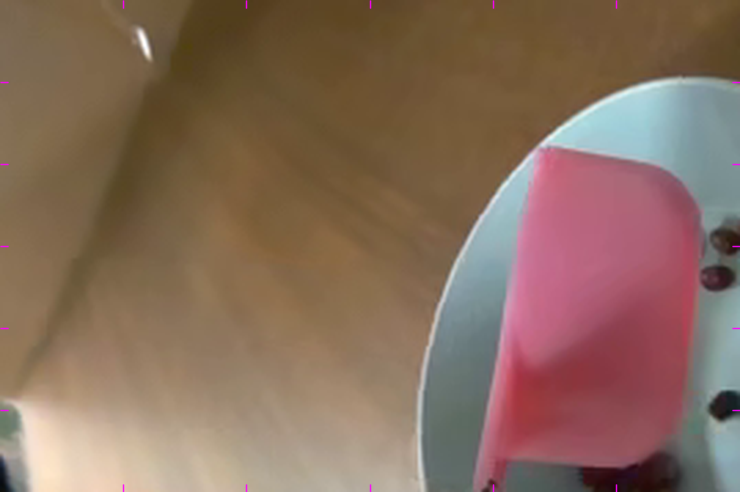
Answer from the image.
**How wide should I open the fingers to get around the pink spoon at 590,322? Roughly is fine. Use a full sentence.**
The pink spoon at 590,322 has a width of 24 mm.

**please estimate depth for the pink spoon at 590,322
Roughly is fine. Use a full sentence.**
The distance between the lens and the pink spoon at 590,322 is 110 mm.

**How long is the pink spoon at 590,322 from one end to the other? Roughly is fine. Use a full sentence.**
A ruler laid along the pink spoon at 590,322 would read about 40 mm.

